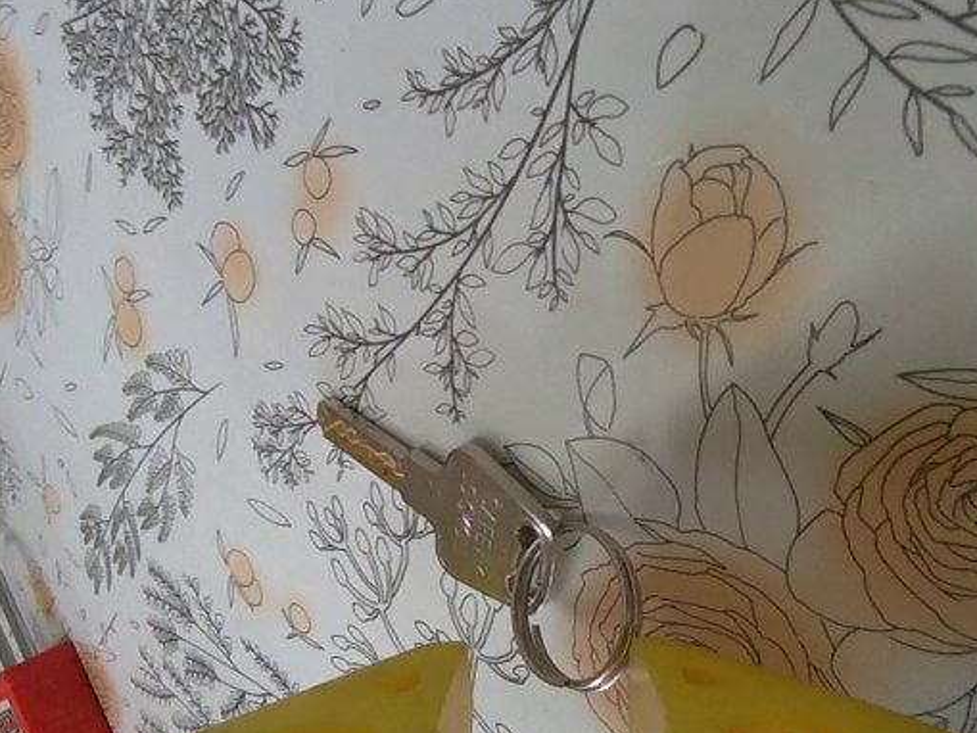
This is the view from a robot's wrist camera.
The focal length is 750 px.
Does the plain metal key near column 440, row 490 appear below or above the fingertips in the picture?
above
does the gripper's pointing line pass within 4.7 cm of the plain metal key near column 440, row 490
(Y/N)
Y
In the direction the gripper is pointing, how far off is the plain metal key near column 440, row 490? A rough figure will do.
approximately 1 in
